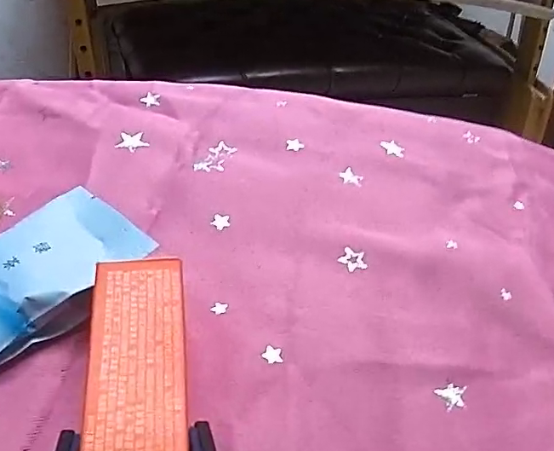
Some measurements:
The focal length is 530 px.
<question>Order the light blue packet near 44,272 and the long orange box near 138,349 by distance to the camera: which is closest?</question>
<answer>The long orange box.</answer>
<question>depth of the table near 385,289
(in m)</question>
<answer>About 0.168 m.</answer>
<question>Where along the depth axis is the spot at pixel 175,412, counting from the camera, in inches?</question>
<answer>About 4.1 in.</answer>
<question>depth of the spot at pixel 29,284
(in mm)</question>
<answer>About 137 mm.</answer>
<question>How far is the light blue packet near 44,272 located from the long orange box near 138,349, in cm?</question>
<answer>About 4.6 cm.</answer>
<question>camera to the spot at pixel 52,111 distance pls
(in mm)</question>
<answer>About 235 mm.</answer>
